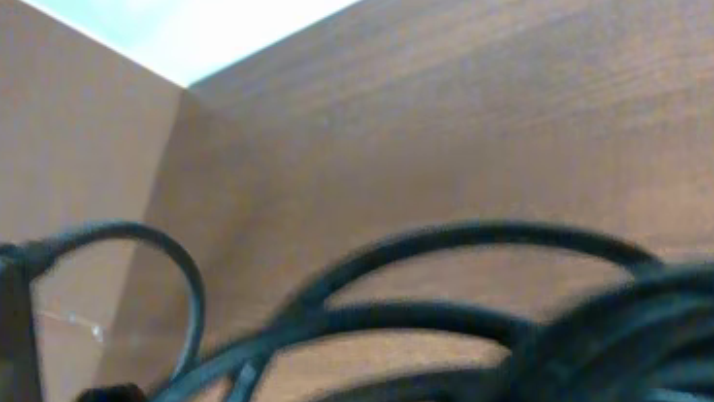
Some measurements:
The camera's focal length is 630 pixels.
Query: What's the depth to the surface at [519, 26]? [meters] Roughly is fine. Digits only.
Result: 0.59
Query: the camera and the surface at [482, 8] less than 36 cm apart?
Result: No
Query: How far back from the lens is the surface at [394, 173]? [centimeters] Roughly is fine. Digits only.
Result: 64
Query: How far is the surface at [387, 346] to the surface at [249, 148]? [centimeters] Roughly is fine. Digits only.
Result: 41
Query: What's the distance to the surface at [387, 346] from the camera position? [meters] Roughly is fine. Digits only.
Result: 0.55
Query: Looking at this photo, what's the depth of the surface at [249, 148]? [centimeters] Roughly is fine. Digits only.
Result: 87
